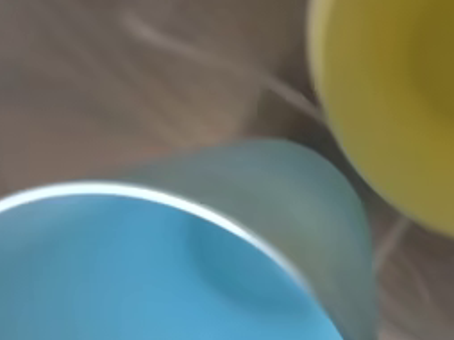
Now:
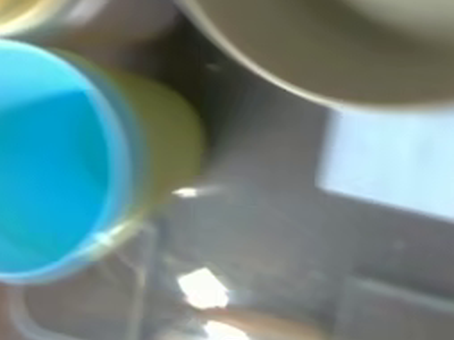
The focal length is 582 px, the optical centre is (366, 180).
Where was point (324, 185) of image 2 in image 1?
out of view
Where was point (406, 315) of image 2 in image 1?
out of view
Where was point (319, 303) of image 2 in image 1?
out of view
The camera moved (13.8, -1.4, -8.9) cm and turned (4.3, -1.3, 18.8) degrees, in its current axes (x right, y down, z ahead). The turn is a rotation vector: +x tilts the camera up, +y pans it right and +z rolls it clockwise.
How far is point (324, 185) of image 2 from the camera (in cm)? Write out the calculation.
Same point in image 1: out of view, so can't triangulate
Depth by eye ≈ 28.6 cm
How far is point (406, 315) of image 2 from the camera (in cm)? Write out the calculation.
Same point in image 1: out of view, so can't triangulate
Depth by eye ≈ 29.2 cm
